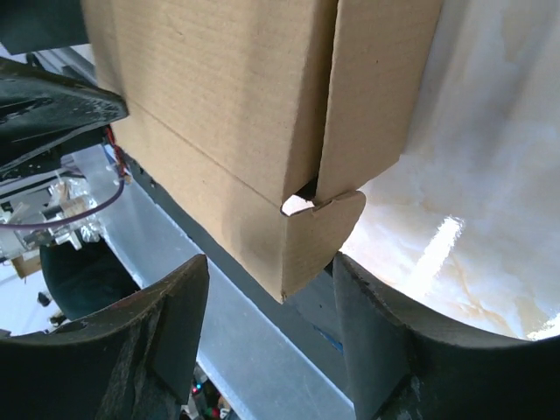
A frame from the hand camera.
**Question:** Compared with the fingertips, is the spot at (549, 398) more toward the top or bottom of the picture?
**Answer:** The spot at (549, 398) is closer to the bottom edge than the fingertips.

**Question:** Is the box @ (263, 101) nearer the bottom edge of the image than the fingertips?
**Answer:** No.

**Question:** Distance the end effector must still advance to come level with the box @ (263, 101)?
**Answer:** Around 0.011 meters to go.

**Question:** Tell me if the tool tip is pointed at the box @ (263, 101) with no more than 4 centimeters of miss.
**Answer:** no

